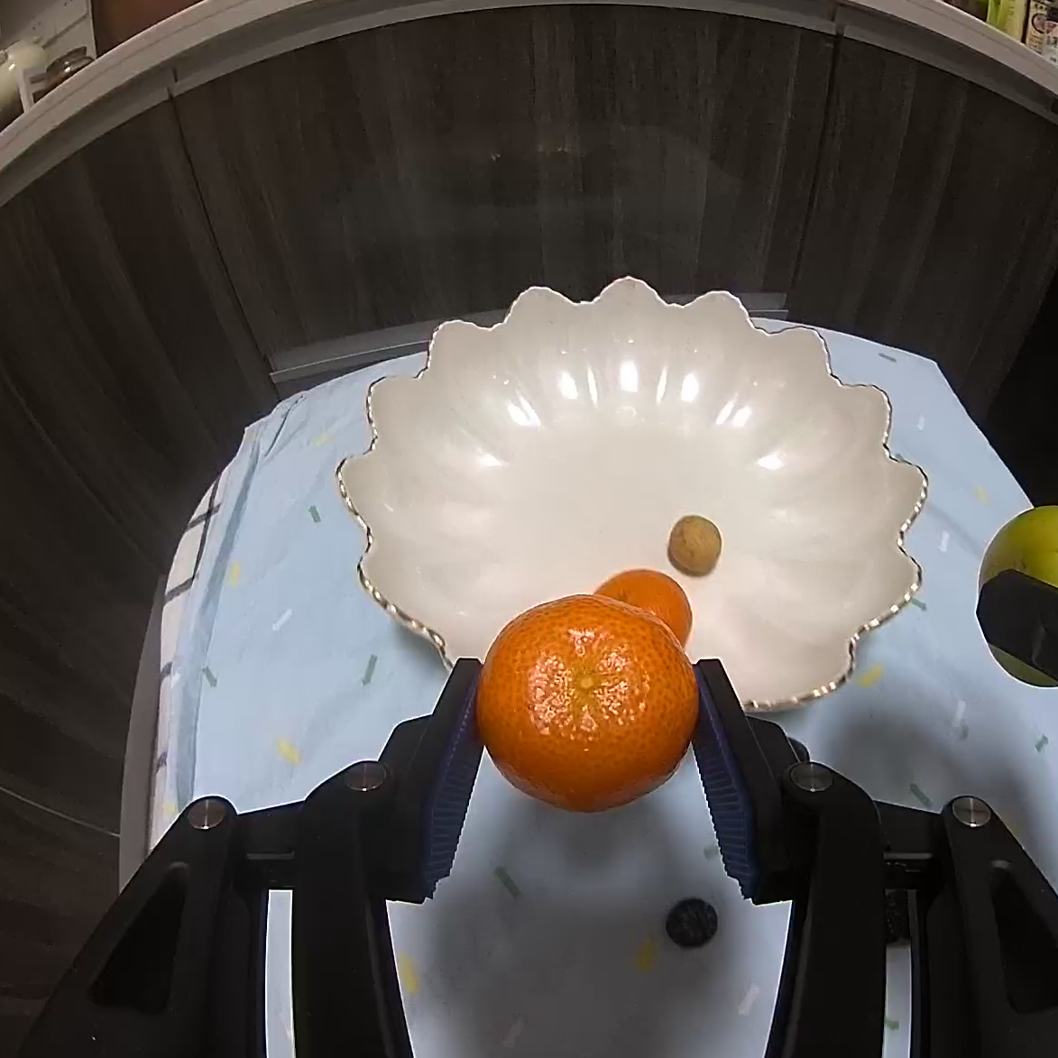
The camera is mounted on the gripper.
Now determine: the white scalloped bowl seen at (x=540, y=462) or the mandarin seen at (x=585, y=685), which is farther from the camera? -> the white scalloped bowl
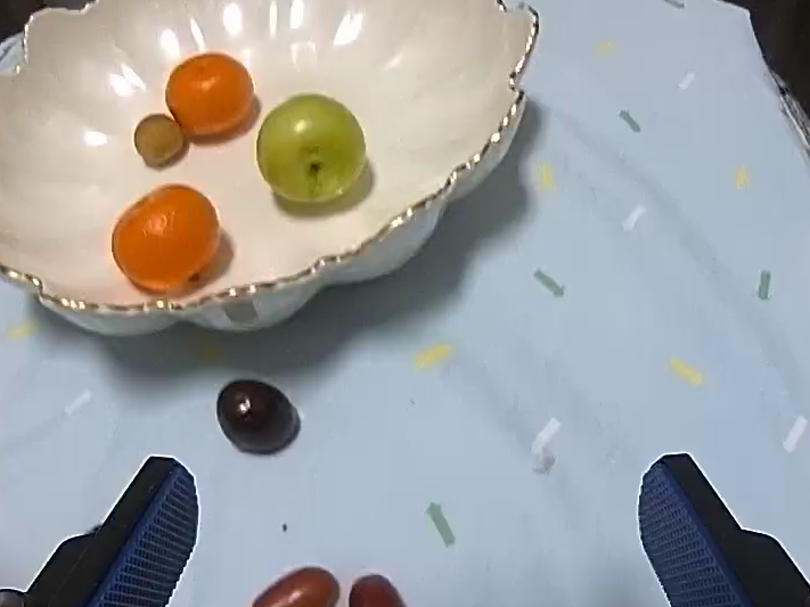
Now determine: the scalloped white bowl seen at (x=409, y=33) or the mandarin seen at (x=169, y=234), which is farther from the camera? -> the scalloped white bowl
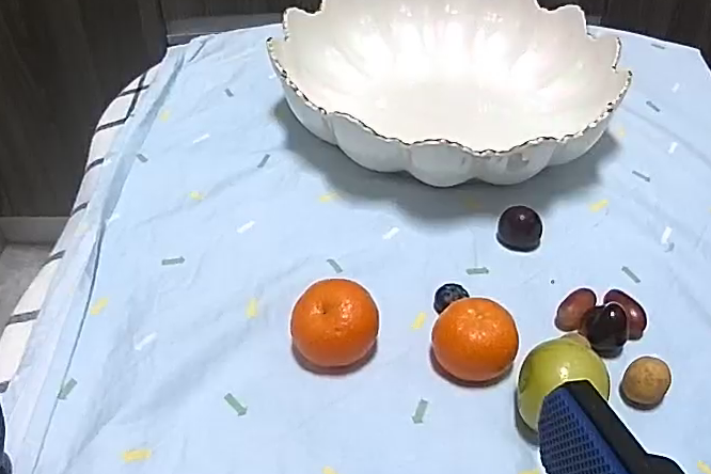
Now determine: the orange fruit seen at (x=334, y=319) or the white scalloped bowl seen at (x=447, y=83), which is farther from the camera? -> the white scalloped bowl
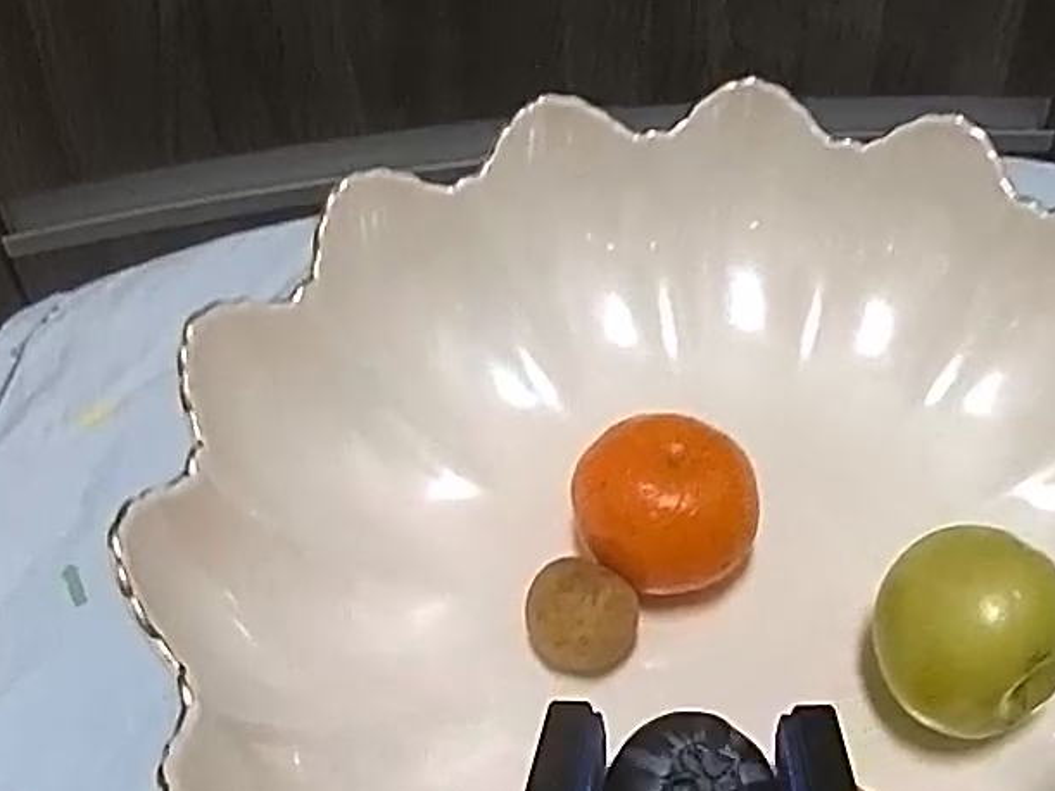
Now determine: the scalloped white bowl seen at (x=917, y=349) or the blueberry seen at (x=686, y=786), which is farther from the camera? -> the scalloped white bowl
